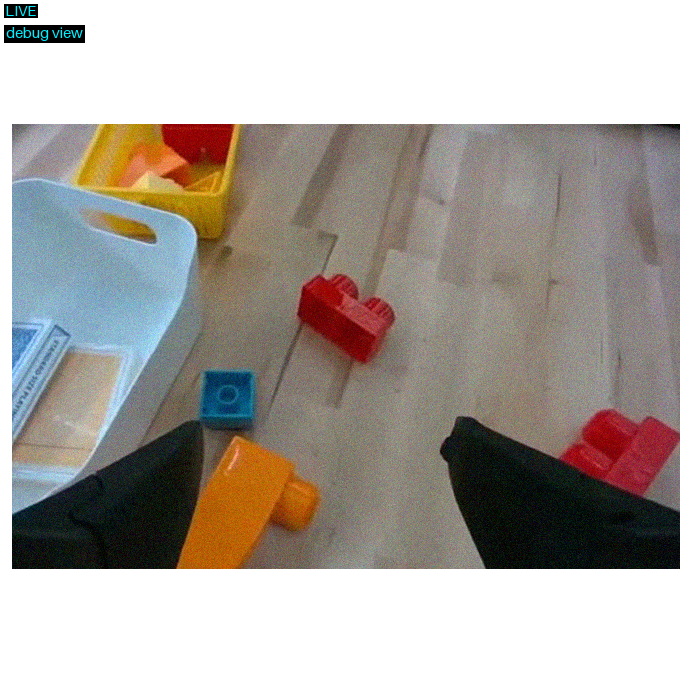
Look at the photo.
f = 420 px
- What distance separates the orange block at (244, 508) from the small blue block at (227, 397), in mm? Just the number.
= 72
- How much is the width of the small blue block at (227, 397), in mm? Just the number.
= 34
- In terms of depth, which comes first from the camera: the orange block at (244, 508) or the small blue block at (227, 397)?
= orange block
